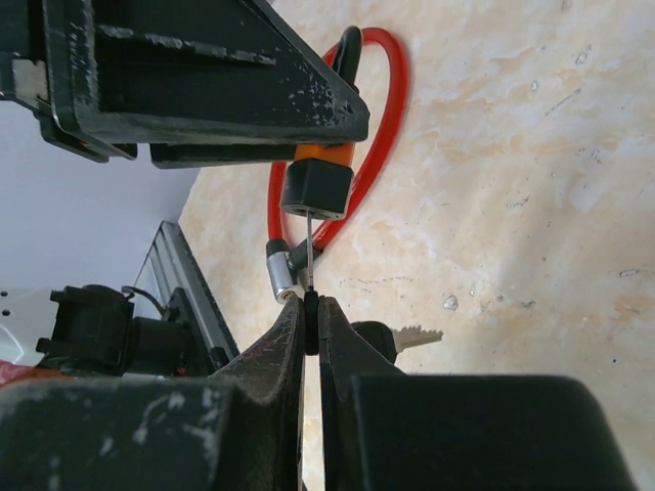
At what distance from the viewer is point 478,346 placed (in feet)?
0.679

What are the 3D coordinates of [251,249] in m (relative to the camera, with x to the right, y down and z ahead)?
(-0.082, 0.000, 0.431)

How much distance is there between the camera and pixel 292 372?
0.082 meters

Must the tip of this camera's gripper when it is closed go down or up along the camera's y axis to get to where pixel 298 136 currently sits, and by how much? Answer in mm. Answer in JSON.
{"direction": "up", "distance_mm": 55}

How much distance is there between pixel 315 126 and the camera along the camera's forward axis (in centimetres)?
12.5

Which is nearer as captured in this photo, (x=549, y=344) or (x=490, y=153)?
(x=549, y=344)

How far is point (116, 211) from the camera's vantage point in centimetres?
67.6

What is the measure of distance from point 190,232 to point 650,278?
1.792 feet

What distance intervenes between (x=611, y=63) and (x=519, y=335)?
13.9 cm

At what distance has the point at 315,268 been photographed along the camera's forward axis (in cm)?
33.3

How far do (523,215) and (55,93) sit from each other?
20.2 centimetres

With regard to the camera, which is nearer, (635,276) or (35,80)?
(35,80)

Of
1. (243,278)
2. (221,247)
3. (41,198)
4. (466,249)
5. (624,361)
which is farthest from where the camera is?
(41,198)

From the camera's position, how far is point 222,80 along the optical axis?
116 millimetres

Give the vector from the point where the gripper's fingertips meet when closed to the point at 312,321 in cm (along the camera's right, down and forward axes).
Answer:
(0.0, 0.0, -3.5)

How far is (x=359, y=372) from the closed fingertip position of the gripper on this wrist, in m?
0.070

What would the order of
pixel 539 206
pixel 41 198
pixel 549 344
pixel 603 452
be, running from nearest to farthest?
pixel 603 452
pixel 549 344
pixel 539 206
pixel 41 198

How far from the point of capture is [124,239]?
704 mm

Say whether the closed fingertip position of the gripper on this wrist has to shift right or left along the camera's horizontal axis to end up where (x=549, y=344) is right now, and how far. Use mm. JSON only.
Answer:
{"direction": "right", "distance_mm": 105}

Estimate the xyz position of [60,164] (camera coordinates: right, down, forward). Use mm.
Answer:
(-408, -130, 608)

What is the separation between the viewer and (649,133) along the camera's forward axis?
17.3cm

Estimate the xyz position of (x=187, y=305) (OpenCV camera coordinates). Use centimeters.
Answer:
(-17.9, 7.3, 51.4)

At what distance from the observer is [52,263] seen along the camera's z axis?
667 mm

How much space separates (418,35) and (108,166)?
534 millimetres

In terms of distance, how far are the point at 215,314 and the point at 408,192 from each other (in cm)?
28.6

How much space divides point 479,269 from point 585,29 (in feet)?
0.449

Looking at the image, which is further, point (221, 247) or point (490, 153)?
point (221, 247)
